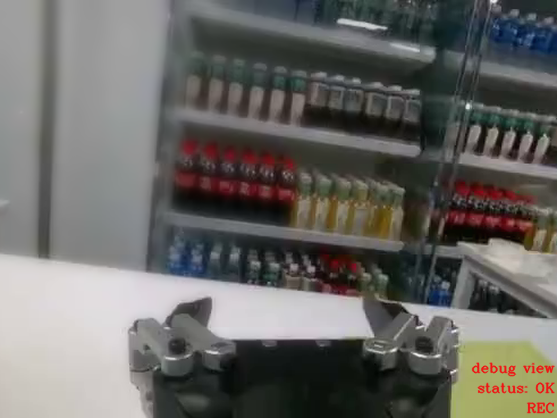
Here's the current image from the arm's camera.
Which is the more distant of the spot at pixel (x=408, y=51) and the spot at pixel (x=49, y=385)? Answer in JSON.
{"estimate": "spot at pixel (x=408, y=51)"}
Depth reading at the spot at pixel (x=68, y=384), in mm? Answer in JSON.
{"estimate_mm": 343}
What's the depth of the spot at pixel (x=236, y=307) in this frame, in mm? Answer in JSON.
{"estimate_mm": 554}
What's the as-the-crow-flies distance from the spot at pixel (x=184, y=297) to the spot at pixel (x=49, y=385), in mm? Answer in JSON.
{"estimate_mm": 235}
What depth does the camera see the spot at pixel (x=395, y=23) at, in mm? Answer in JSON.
{"estimate_mm": 1358}
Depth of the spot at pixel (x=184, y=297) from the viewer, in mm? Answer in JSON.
{"estimate_mm": 559}
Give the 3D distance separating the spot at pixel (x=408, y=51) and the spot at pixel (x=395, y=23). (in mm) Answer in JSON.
{"estimate_mm": 112}
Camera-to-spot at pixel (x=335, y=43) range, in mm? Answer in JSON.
{"estimate_mm": 1345}
